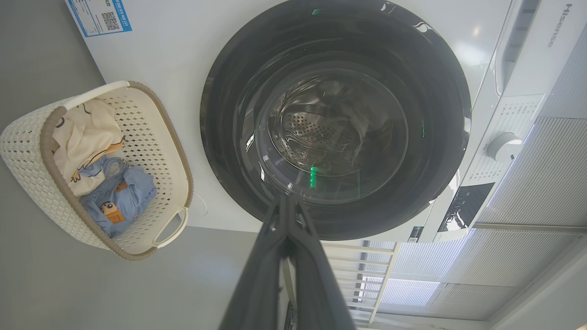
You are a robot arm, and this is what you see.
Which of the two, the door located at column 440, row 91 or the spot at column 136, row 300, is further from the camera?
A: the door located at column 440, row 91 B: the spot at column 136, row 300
B

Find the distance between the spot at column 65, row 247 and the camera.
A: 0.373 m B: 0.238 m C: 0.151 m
A

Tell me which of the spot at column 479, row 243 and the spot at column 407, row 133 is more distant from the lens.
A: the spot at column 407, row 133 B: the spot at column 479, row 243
B

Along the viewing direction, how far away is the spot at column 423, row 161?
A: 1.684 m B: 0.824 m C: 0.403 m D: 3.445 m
C

